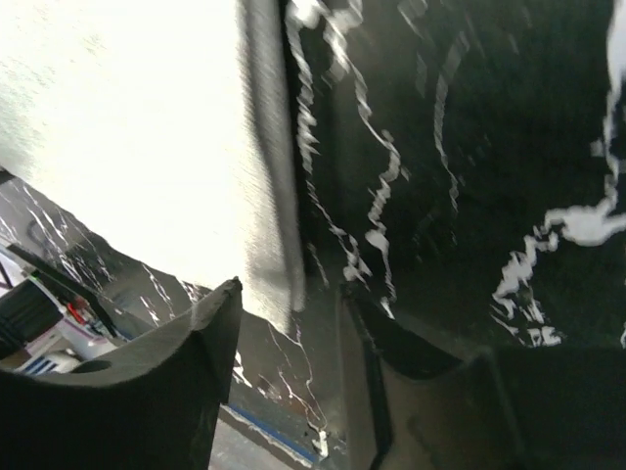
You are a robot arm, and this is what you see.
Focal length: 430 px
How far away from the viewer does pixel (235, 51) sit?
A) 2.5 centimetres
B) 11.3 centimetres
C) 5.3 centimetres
B
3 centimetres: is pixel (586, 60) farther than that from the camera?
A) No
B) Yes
B
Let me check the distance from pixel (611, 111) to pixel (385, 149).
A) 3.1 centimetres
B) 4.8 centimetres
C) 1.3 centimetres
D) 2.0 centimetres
B
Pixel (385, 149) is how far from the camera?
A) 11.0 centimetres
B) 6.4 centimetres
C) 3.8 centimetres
A
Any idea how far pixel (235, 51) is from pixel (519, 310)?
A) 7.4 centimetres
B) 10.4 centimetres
B
